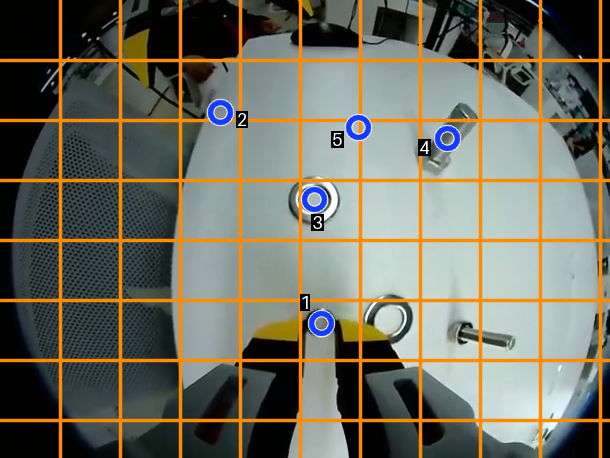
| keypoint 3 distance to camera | 145 millimeters |
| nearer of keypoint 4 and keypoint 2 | keypoint 4 |
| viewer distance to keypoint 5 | 163 millimeters |
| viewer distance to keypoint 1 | 122 millimeters |
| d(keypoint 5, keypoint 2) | 146 millimeters |
